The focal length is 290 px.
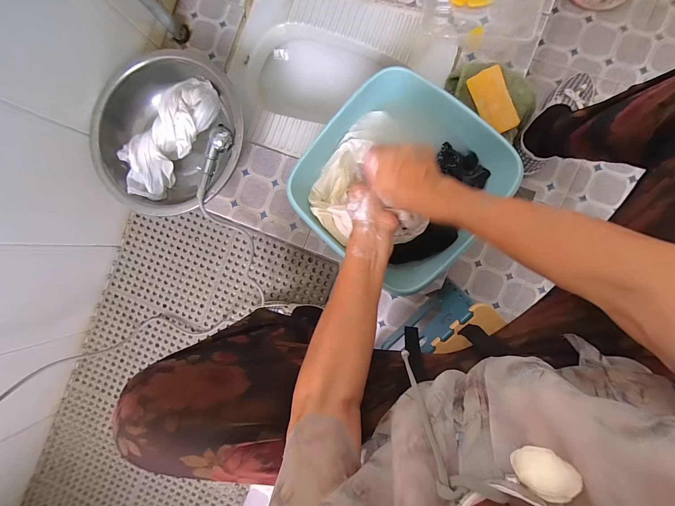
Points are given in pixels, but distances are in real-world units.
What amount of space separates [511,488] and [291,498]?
154 millimetres

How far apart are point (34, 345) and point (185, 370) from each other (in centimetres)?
96.9

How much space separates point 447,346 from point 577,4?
2.662 feet

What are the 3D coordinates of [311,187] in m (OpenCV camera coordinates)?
(-0.051, -0.127, 0.567)

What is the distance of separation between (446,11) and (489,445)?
0.760m

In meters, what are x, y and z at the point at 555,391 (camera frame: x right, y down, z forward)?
(0.143, 0.091, 0.191)

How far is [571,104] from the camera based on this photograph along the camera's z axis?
1.976 feet

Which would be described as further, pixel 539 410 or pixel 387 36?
pixel 387 36

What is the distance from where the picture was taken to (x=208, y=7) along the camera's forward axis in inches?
26.78

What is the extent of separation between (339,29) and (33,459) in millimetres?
1474

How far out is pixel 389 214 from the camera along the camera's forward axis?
41.5 cm

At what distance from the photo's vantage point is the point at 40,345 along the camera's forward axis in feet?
2.979

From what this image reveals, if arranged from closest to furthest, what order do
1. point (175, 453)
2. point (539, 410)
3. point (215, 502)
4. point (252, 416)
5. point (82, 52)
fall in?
point (539, 410), point (175, 453), point (252, 416), point (82, 52), point (215, 502)

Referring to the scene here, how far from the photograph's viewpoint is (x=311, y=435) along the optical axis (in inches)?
10.79

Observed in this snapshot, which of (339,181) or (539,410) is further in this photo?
(339,181)

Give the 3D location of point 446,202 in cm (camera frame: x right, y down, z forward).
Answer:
(13.0, -6.1, 34.7)

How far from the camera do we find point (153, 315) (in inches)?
31.64

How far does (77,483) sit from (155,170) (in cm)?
97.4

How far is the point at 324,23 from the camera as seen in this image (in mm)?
654

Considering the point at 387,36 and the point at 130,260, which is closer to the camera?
the point at 387,36

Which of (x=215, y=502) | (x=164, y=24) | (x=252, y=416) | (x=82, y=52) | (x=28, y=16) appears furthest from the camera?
(x=215, y=502)

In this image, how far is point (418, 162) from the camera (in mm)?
369

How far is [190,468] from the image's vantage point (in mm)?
298
